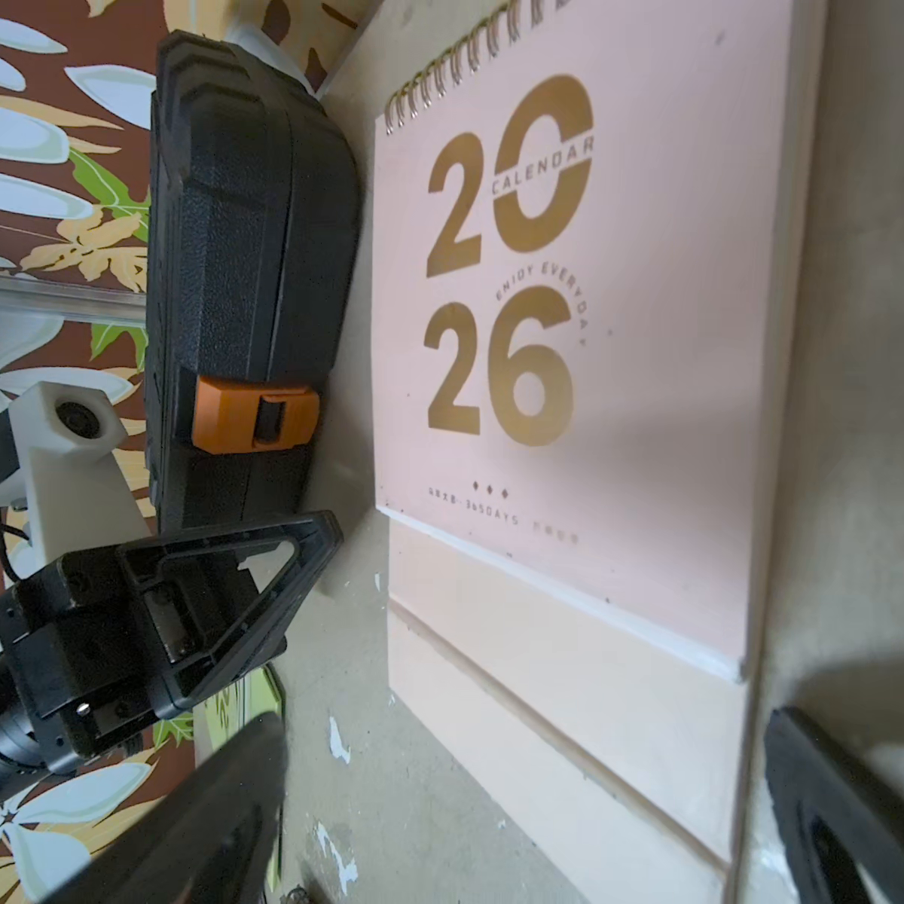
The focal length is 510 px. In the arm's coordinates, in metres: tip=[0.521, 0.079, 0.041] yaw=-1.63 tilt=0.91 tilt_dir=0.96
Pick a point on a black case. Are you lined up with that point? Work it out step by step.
Black case: at (244, 233)
Going straight down, the gripper lands at: (642, 678)
Gap right in the picture ≈ -0.160 m
Gap up in the picture ≈ 0.128 m
Picture right, in the arm's axes = (cos(yaw), sin(yaw)) = (cos(-1.63), sin(-1.63)) = (-0.059, -0.998)
Picture up, in the arm's axes = (-sin(yaw), cos(yaw)) = (0.998, -0.059)
Move = gap right · picture right + gap up · picture up = -0.160 · (-0.059, -0.998) + 0.128 · (0.998, -0.059) = (0.137, 0.152) m
Target = tip + move = (0.521, 0.079) + (0.137, 0.152) = (0.658, 0.231) m
Length of the move = √(0.137² + 0.152²) = 0.205 m
Lined up (within 0.02 m)? 0.205 ≥ 0.02, so no
